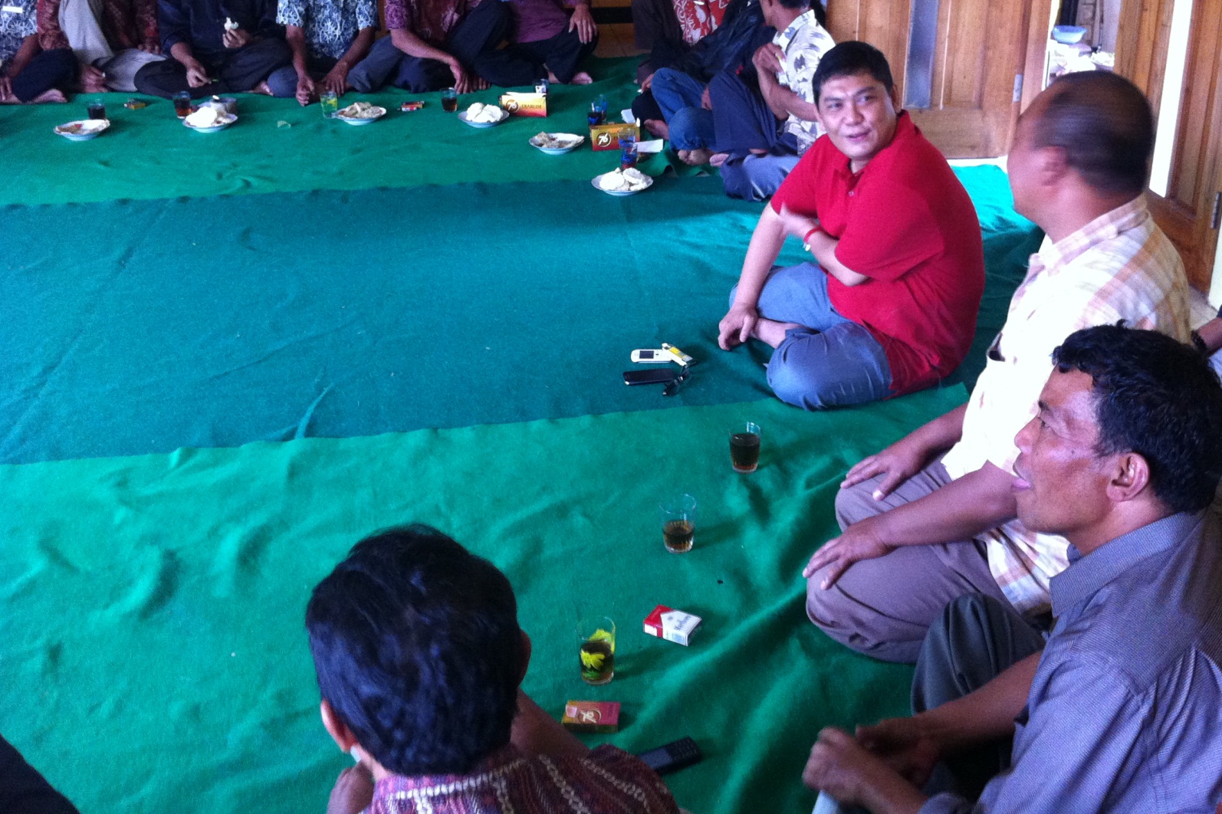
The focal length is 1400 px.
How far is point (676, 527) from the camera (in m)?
2.675
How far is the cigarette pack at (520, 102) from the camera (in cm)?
571.3
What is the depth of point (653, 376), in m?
3.406
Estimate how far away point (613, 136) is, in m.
5.235
